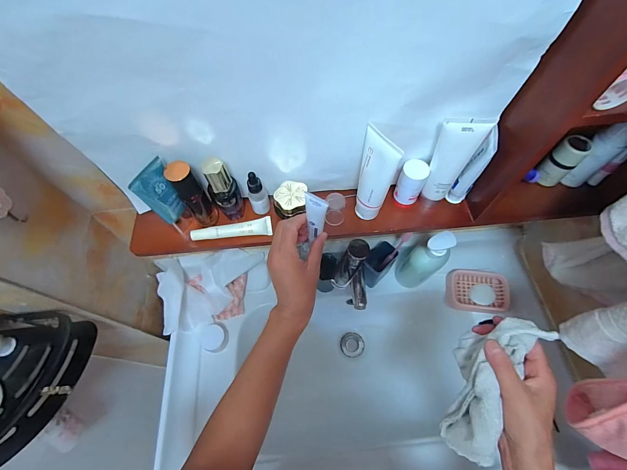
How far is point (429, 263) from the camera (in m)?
0.61
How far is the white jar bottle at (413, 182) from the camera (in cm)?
44.5
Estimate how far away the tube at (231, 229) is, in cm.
45.7
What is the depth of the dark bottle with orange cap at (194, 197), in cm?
42.1
